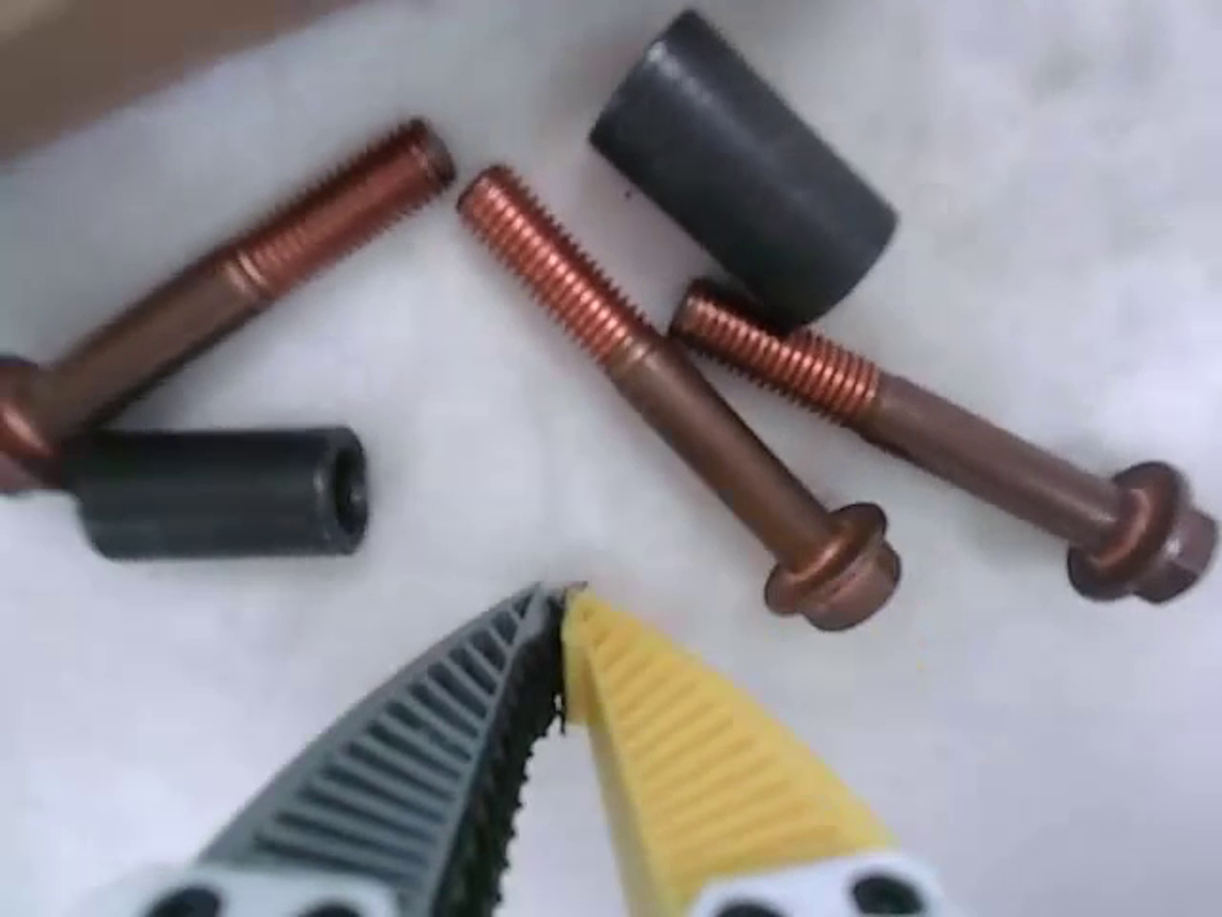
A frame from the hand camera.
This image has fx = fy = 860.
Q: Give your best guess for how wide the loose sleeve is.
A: 1.9 centimetres
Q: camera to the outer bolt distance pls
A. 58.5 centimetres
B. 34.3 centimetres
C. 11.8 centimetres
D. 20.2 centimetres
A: C.
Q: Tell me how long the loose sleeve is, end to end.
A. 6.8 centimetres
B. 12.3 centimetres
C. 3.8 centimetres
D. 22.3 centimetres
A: C.
